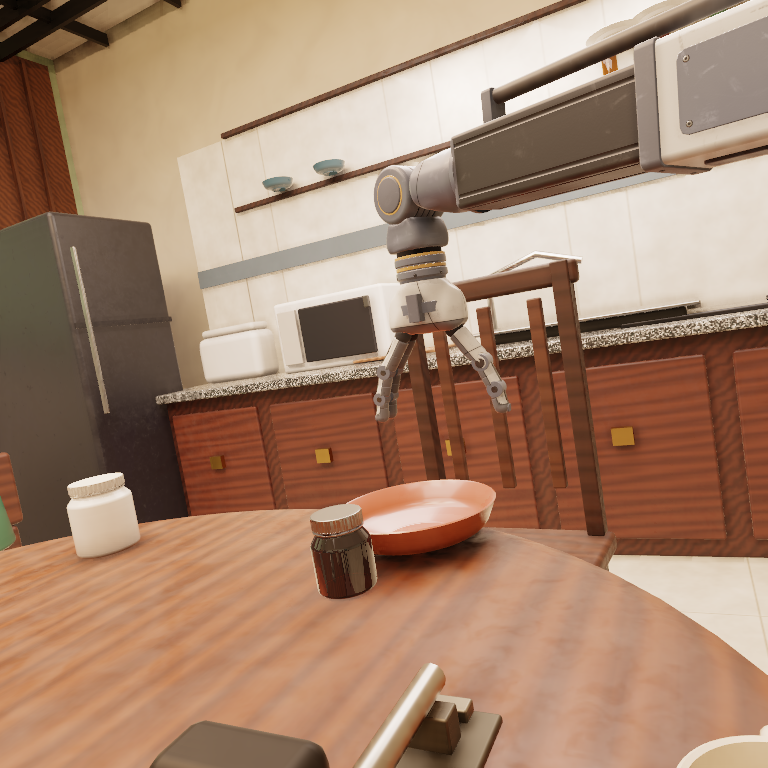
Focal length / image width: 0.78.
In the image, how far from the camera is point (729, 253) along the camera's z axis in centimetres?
264.7

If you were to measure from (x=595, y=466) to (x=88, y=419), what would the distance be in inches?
102.27

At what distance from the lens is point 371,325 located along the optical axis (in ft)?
10.34

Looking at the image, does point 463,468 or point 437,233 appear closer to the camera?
point 437,233

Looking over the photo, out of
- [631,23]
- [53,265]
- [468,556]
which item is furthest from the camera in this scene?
[53,265]

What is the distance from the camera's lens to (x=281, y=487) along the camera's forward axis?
3.26 metres

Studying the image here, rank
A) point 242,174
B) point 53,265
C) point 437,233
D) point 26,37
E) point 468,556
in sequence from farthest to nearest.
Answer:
1. point 26,37
2. point 242,174
3. point 53,265
4. point 468,556
5. point 437,233

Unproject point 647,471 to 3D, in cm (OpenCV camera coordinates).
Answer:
(104.7, 34.8, 240.9)

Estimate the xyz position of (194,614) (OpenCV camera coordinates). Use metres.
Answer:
(-0.218, 0.265, 0.698)

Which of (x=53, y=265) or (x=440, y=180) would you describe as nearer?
(x=440, y=180)

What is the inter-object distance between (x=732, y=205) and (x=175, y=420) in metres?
3.01

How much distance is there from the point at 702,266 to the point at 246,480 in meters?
2.50

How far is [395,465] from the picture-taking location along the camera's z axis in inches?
115.46

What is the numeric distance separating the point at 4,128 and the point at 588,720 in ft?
16.39

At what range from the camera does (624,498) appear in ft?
8.08

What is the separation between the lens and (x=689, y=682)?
1.429 ft

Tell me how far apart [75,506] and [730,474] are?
7.371 feet

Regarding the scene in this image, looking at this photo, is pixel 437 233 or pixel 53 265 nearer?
pixel 437 233

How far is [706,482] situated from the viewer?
2.32 meters

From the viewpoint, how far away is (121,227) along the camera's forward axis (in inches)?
133.81

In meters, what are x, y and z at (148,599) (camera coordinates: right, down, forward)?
(-0.298, 0.272, 0.767)

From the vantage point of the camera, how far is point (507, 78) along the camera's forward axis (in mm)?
2944

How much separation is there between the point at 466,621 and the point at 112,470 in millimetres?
3011
